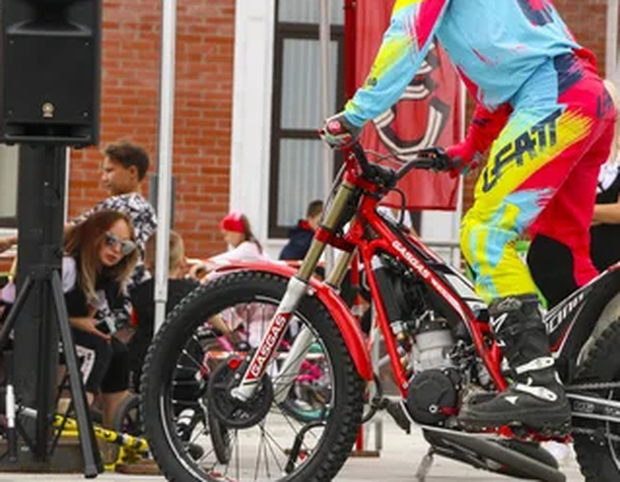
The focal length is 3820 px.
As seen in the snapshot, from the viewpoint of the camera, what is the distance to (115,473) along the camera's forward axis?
551 inches

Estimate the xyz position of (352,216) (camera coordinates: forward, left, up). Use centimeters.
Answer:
(1092, -12, 7)

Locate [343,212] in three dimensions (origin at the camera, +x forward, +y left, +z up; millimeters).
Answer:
(10851, -94, 80)

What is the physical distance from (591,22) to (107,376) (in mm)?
13978

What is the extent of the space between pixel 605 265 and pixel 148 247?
11.7 meters

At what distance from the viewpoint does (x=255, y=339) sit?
36.7ft

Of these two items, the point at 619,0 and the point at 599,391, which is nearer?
the point at 599,391

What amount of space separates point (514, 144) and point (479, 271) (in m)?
0.38

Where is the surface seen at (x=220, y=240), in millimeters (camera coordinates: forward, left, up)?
(28851, 675, 7)

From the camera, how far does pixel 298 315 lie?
10.9m

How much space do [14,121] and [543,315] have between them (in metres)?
3.12

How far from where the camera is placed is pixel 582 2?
96.4 feet

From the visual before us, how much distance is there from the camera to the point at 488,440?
1359 centimetres

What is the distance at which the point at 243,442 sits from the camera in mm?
10993

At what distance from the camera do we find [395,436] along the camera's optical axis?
21.4m

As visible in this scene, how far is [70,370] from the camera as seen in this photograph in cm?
1245

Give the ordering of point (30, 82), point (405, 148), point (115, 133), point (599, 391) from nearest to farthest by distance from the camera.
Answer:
point (599, 391), point (30, 82), point (405, 148), point (115, 133)

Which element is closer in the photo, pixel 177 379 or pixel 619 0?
pixel 177 379

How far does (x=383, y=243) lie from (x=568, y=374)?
75cm

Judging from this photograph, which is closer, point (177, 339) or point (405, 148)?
point (177, 339)

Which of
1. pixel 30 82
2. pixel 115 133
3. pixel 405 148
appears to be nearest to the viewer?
pixel 30 82

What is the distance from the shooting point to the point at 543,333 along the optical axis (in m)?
10.4

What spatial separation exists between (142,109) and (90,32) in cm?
1575
